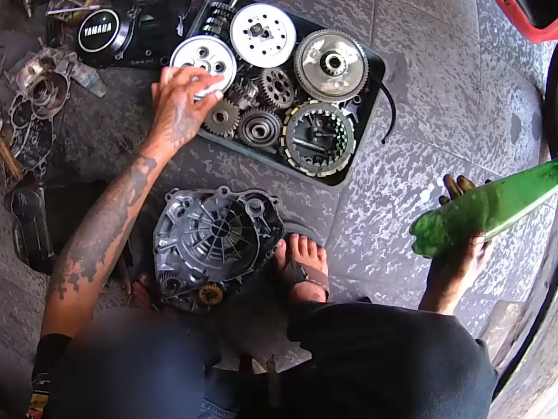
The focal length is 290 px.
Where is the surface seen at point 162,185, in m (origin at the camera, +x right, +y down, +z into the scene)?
(-0.216, -0.044, 0.515)

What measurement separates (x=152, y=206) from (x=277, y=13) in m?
0.413

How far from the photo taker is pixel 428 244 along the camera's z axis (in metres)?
0.317

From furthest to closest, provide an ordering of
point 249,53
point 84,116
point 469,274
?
point 84,116 > point 249,53 > point 469,274

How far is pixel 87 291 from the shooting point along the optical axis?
10.60 inches

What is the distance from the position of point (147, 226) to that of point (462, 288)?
1.697 ft

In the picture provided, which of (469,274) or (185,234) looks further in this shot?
(185,234)

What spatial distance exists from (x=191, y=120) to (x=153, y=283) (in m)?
0.333

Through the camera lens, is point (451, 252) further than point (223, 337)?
No

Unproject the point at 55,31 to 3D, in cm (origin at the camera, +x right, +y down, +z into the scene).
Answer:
(-47.9, -39.8, 41.7)

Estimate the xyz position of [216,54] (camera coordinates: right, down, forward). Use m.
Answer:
(-0.095, -0.256, 0.429)

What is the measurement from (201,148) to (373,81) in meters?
0.344

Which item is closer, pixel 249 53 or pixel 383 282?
pixel 249 53

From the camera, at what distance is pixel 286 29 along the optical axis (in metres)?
0.418

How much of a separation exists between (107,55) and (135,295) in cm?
48.6

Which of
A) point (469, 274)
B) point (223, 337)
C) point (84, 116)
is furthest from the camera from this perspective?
point (223, 337)

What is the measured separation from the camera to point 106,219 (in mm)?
295

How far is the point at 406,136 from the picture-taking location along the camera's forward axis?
1.747ft

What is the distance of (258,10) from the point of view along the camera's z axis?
1.284 ft

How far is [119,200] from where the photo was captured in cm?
30.9

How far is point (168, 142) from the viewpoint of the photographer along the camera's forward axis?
343 millimetres

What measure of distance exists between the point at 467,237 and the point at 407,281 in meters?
0.359

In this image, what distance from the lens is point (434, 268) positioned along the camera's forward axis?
0.325m
